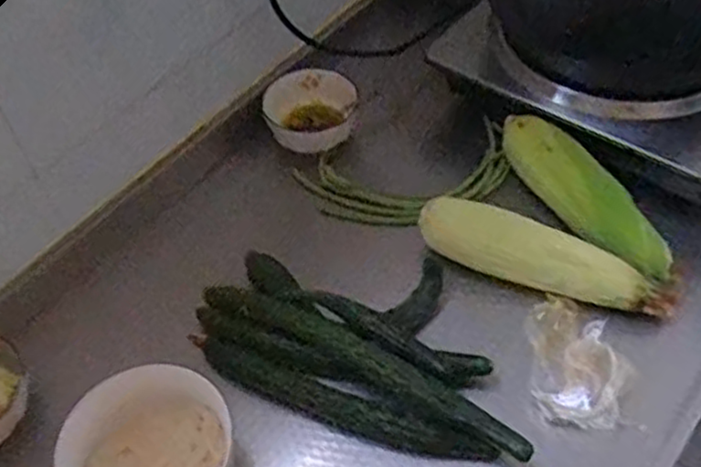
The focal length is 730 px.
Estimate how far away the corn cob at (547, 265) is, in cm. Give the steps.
Edge pixels: (419, 216), (674, 303)
True size ≈ 26.7 cm
Size in the image = √((674 - 419)² + (303 - 216)²) = 269 px
Depth = focal length · true size / size in the image = 730 · 26.7 / 269 = 72.5 cm
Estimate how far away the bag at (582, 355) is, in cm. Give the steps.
Edge pixels: (577, 305), (577, 428)
True size ≈ 11.4 cm
Size in the image = 428 - 305 = 123 px
Depth = focal length · true size / size in the image = 730 · 11.4 / 123 = 67.7 cm
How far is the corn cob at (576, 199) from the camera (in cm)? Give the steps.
Edge pixels: (506, 117), (670, 281)
True size ≈ 24.1 cm
Size in the image = √((670 - 506)² + (281 - 117)²) = 232 px
Depth = focal length · true size / size in the image = 730 · 24.1 / 232 = 75.8 cm
